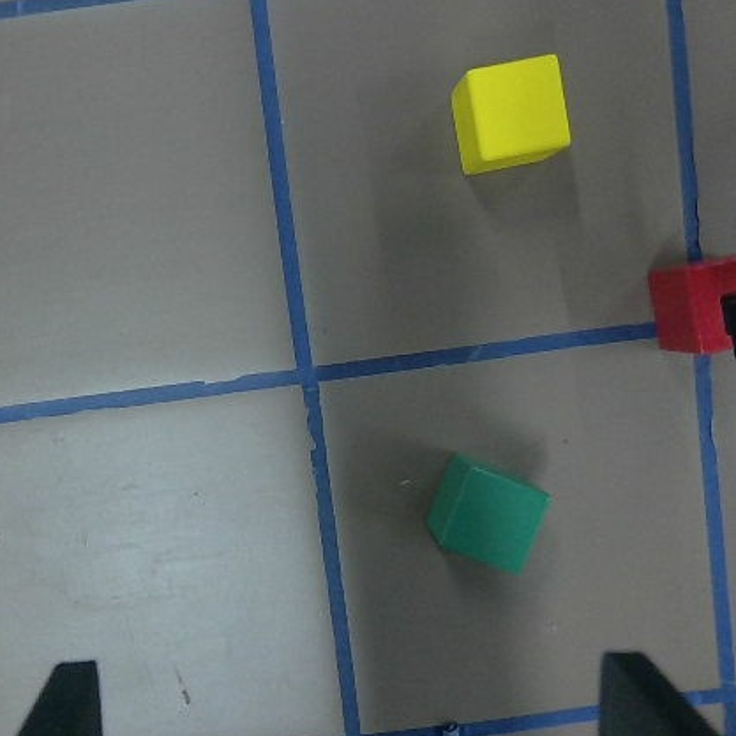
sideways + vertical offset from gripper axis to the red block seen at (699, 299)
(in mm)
Right by 214 millimetres, up by 69 millimetres.
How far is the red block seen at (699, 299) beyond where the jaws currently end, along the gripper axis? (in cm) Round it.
30 centimetres.
